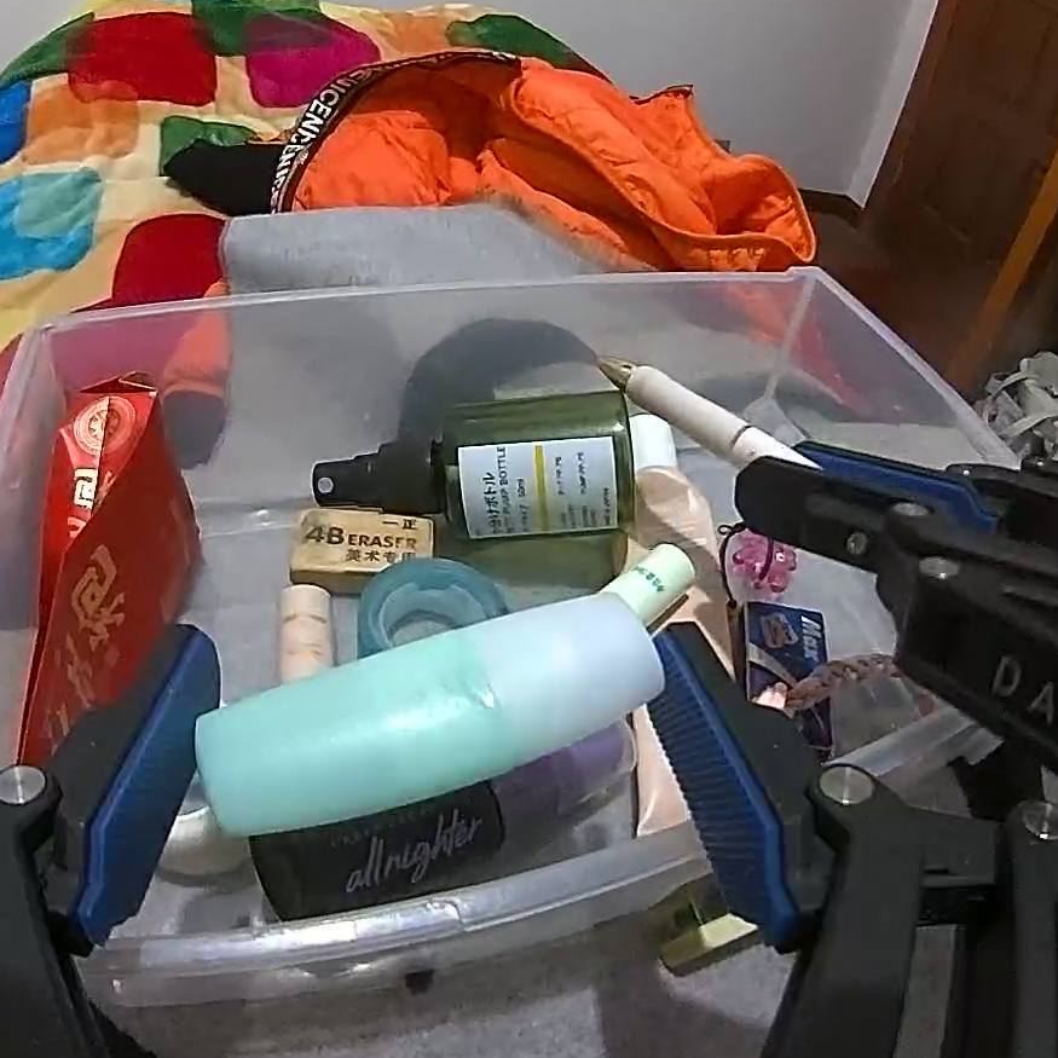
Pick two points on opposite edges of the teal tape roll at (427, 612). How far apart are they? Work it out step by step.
Actual size ≈ 3.6 cm
Edge pixels: (357, 617), (487, 577)
Apparent size = √((487 − 357)² + (617 − 577)²) = 136 px
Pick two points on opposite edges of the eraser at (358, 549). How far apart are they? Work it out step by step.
Actual size ≈ 3.9 cm
Edge pixels: (293, 544), (430, 555)
Apparent size = √((430 − 293)² + (555 − 544)²) = 137 px
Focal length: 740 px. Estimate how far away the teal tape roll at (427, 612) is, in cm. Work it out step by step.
Distance = focal length × actual size ÷ apparent size = 740 × 3.6 ÷ 136 = 19.6 cm
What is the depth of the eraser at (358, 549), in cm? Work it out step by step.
Distance = focal length × actual size ÷ apparent size = 740 × 3.9 ÷ 137 = 21.1 cm
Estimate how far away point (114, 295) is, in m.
0.432
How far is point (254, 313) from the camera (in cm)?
19.2
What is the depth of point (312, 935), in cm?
7.8
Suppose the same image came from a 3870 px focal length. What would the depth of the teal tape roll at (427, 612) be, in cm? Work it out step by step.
Distance = focal length × actual size ÷ apparent size = 3870 × 3.6 ÷ 136 = 102.4 cm
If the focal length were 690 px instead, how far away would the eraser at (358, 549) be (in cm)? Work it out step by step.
Distance = focal length × actual size ÷ apparent size = 690 × 3.9 ÷ 137 = 19.6 cm
